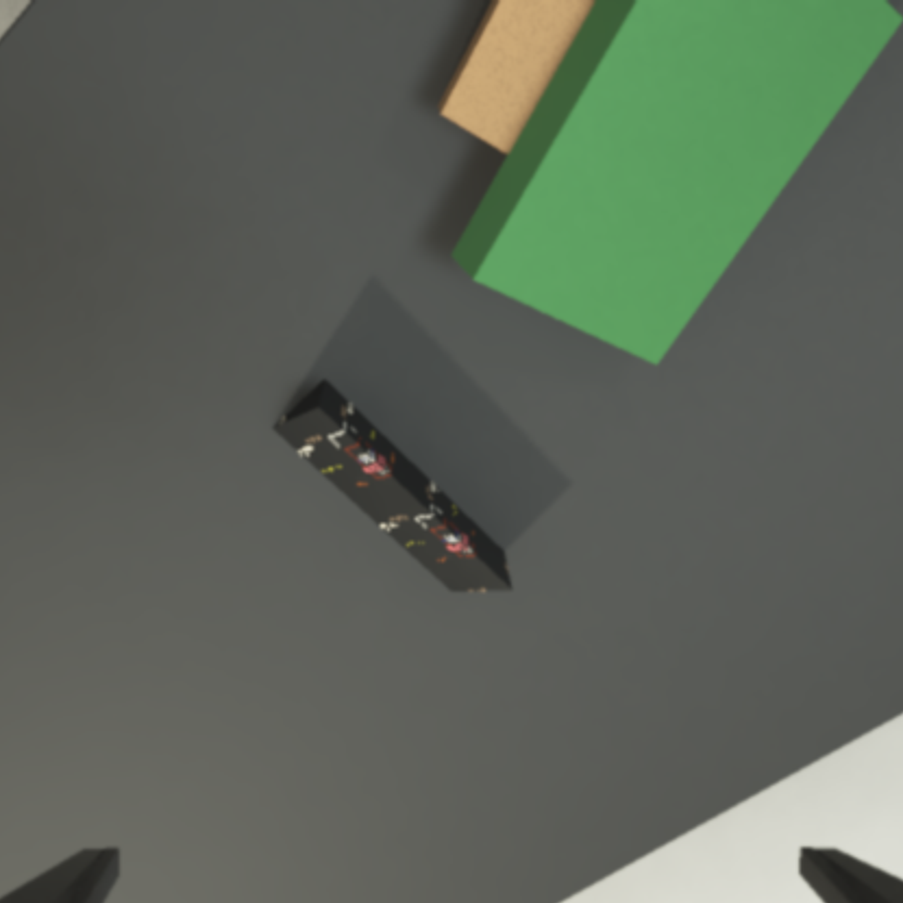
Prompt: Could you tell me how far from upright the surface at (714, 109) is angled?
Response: approx. 69°

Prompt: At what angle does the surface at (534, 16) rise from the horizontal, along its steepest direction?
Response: approx. 0°

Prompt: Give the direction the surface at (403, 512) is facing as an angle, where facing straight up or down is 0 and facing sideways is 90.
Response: approx. 45°

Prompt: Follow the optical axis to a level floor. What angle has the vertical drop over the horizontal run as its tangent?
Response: approx. 65°

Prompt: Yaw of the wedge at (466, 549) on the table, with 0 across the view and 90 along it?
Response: approx. 48°

